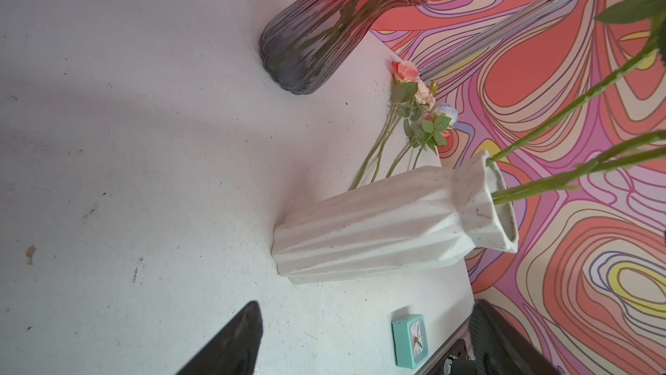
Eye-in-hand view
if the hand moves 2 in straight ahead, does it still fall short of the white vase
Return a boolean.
true
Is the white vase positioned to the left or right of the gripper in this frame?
right
